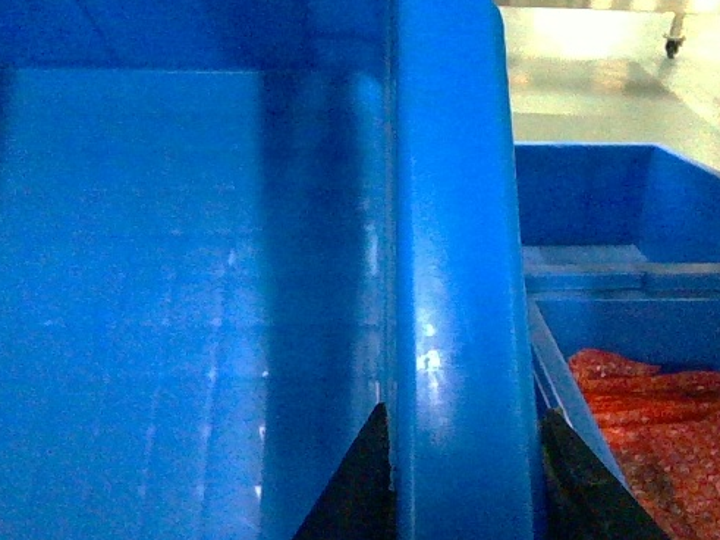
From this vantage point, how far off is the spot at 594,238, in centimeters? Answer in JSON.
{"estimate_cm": 92.7}

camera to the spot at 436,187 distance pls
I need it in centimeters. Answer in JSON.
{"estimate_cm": 8.4}

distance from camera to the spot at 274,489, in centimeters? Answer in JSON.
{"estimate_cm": 20.9}

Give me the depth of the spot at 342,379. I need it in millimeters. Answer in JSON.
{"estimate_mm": 226}

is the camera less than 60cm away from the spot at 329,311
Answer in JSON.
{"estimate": true}

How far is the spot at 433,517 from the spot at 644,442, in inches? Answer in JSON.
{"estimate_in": 14.9}

